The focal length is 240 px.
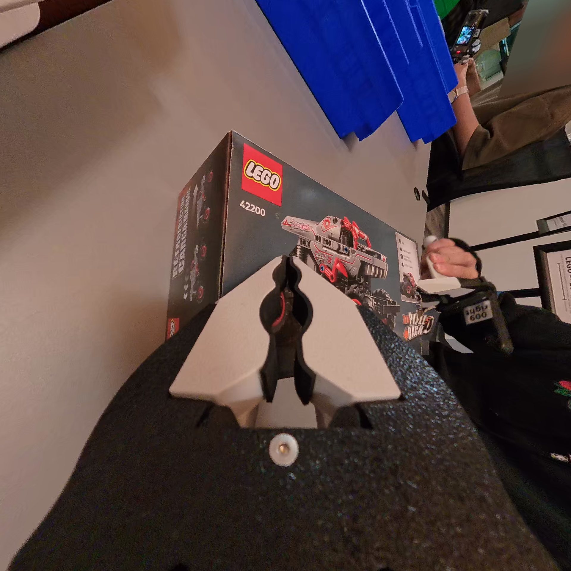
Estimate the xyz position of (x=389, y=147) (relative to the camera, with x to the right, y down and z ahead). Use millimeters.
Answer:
(226, -301, 521)

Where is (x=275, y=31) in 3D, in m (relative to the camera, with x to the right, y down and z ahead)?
(-0.013, -0.332, 0.314)

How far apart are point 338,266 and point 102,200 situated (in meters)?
0.175

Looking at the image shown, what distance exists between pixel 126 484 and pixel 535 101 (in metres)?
1.284

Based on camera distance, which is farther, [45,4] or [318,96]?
[318,96]

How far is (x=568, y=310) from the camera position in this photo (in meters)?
0.628

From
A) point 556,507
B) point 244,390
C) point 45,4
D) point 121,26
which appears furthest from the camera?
point 556,507

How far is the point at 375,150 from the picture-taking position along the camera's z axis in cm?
47.0

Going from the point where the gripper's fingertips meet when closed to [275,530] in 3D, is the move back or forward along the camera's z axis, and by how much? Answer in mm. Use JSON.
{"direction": "back", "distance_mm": 113}

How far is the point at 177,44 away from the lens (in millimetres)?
221

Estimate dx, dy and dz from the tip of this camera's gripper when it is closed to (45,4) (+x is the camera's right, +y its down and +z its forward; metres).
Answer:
(-0.162, -0.175, 0.009)

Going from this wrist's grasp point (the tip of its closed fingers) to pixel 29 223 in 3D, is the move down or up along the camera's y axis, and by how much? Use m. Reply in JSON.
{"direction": "up", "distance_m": 0.022}

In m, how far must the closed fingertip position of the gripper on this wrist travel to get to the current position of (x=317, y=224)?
0.040

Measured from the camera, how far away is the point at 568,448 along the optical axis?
0.322 meters

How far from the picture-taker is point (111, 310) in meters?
0.163

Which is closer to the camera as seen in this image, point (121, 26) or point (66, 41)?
point (66, 41)

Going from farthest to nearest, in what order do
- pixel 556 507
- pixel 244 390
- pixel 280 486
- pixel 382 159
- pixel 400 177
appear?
pixel 400 177 > pixel 382 159 > pixel 556 507 > pixel 244 390 > pixel 280 486

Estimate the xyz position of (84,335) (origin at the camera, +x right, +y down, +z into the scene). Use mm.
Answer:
(-128, 32, 153)

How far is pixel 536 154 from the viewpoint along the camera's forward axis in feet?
3.151

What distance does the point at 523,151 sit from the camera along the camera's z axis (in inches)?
38.38

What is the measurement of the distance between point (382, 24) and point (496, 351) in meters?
0.550

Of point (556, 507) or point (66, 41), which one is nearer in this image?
point (66, 41)

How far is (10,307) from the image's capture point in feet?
0.438

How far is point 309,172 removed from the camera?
326 mm

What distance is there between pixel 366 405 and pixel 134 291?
0.174 meters

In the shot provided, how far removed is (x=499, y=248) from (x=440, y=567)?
3494mm

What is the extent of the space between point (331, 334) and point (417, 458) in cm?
4.1
